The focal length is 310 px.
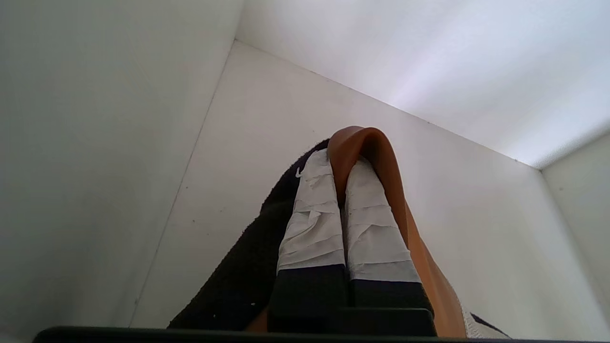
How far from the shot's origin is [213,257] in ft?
1.06

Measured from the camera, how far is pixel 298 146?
46.7 cm
